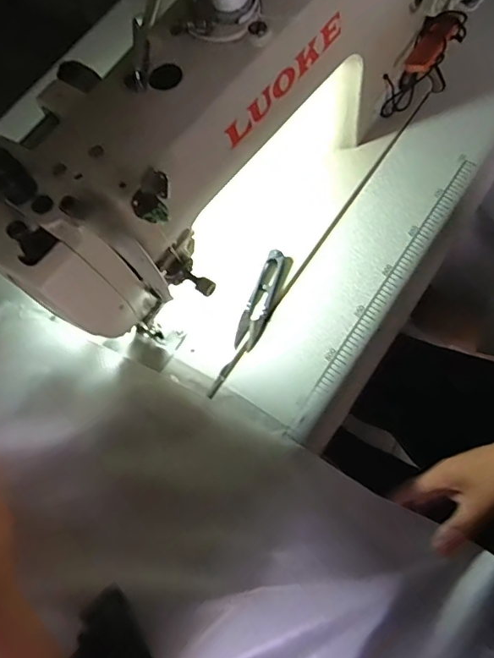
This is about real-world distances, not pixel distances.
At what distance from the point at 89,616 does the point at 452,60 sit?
2.103 feet

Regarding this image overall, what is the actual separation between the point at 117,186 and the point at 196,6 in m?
0.12

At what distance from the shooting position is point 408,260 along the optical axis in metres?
0.48

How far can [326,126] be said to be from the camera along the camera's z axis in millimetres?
495

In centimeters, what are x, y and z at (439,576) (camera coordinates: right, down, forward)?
(18.6, 23.9, 48.7)

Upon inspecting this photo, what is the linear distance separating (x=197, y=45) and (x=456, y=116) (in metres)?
0.36

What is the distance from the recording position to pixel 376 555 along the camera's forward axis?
1.441 feet

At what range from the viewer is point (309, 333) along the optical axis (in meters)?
0.47

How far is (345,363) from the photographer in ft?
1.50

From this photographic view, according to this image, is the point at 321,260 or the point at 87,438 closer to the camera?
the point at 87,438

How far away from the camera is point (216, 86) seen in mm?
299

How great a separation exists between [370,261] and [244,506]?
0.26 meters

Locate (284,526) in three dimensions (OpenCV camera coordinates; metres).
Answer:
(0.032, 0.165, 0.423)

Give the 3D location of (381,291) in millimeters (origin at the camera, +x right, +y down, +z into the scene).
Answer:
(130, -36, 473)

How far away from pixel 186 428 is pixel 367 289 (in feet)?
0.70

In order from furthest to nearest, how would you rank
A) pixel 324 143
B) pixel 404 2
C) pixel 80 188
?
pixel 324 143
pixel 404 2
pixel 80 188

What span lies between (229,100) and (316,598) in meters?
0.40

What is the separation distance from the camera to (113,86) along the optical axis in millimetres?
301

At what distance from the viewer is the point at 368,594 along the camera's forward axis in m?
0.45

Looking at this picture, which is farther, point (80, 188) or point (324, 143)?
point (324, 143)

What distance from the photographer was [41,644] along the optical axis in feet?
1.15

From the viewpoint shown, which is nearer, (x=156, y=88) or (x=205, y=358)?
(x=156, y=88)

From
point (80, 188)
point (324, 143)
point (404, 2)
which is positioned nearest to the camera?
point (80, 188)
